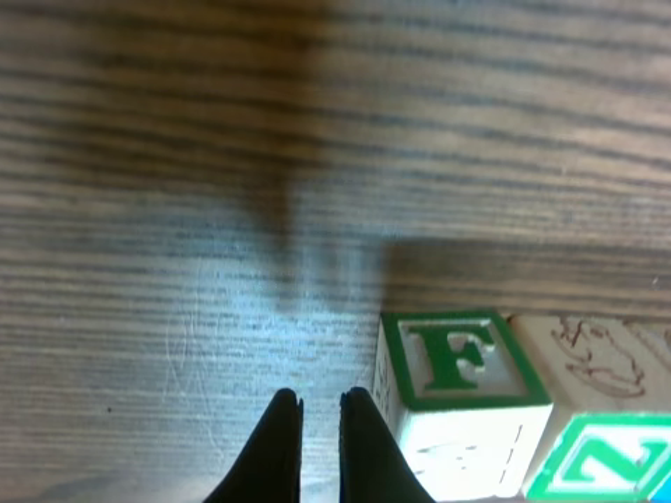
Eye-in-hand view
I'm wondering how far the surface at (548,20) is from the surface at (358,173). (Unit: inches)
roughly 1.7 in
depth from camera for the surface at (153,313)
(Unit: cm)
roughly 10.6 cm
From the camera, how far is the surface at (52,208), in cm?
roughly 9.0 cm
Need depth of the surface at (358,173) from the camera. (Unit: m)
roughly 0.092 m
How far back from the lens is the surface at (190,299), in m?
roughly 0.104 m
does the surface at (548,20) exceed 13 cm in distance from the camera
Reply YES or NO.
NO
